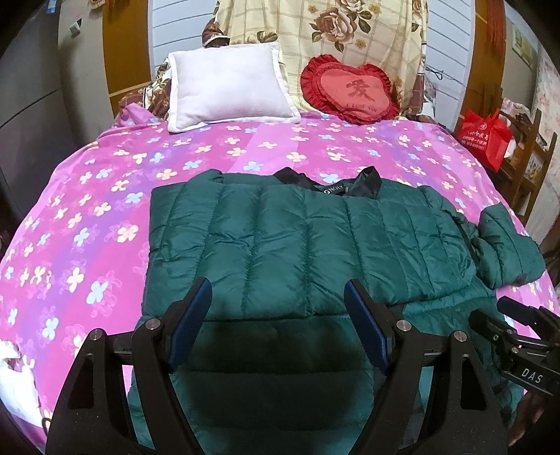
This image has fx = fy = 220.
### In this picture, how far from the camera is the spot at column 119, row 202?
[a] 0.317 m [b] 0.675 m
[a]

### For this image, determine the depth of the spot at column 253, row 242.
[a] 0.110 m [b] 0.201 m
[b]

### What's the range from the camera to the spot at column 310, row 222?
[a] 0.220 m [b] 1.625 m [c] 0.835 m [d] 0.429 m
[a]

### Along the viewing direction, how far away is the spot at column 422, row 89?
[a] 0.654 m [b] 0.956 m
[a]

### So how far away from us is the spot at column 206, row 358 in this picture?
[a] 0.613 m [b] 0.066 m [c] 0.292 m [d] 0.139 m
[d]

